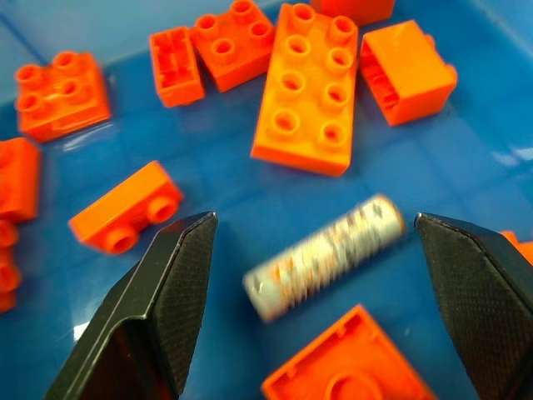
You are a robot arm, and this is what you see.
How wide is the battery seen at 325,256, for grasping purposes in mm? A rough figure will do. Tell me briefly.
Around 14 millimeters across.

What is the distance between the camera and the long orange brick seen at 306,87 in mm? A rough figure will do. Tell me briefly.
About 114 millimeters from the camera.

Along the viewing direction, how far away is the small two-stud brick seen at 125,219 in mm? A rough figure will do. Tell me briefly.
Estimated at 103 millimeters.

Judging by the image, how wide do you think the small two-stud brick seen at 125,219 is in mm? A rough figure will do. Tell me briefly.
Something like 17 millimeters.

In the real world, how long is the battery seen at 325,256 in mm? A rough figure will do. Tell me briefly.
It measures roughly 51 millimeters.

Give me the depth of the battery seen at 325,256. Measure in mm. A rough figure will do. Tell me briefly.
94 millimeters or so.

